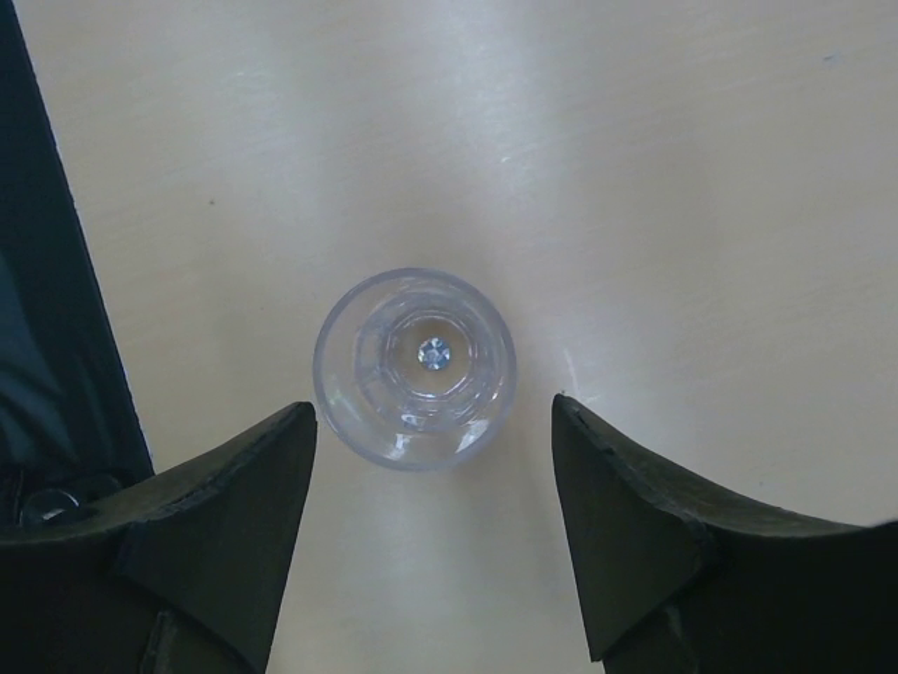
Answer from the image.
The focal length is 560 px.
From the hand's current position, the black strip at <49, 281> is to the left.
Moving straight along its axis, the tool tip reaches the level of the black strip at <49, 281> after 0.10 meters.
